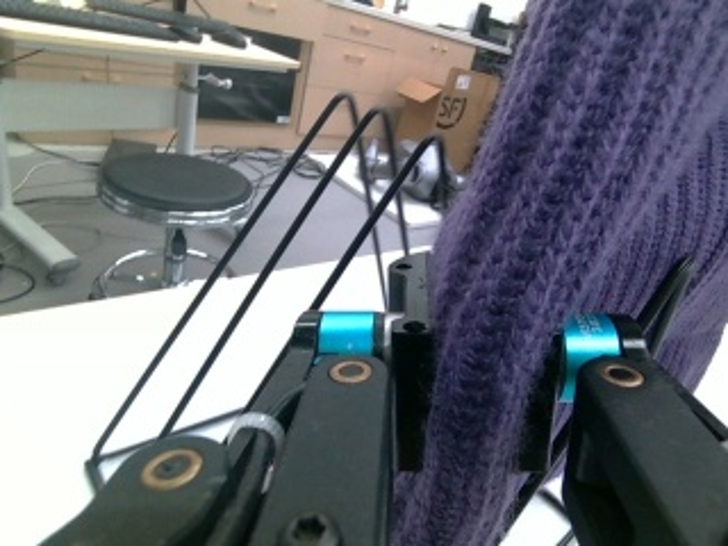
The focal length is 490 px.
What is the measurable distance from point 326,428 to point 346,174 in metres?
2.691

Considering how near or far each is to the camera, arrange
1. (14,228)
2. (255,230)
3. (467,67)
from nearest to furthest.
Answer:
1. (14,228)
2. (255,230)
3. (467,67)

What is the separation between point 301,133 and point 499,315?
2.950 metres

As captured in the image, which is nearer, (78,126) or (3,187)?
(3,187)

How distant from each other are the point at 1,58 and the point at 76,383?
1.495m

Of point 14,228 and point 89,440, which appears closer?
point 89,440

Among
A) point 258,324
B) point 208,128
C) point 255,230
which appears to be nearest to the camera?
point 258,324

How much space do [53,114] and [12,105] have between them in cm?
10.8

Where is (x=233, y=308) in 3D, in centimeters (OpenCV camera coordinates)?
(-9.8, 2.7, 38.4)

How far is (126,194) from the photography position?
101.4 cm

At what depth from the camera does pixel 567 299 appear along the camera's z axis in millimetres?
79

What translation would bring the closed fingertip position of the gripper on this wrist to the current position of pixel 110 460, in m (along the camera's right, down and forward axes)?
(-0.135, 0.080, 0.123)

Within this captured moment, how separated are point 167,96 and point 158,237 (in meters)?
0.510

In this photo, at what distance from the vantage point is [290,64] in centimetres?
155.2

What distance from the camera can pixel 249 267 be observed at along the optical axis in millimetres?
1715

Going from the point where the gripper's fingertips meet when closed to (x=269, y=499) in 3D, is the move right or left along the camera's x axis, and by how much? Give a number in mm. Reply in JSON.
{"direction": "left", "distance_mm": 30}

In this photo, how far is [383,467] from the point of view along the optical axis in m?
0.055

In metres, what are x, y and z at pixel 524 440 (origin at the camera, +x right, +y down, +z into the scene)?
(0.029, 0.030, 0.086)

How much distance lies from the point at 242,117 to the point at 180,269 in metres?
1.707

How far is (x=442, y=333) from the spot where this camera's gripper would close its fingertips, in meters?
0.027

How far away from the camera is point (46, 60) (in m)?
2.049

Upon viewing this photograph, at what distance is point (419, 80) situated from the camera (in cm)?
318.6

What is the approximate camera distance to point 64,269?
55.11 inches

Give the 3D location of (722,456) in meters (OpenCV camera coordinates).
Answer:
(0.041, 0.021, 0.053)

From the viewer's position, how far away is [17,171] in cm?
194.0

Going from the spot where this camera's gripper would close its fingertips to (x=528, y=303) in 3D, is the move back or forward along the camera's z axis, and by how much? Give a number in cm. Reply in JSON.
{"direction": "back", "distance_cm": 3.3}

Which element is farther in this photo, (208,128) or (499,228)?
(208,128)
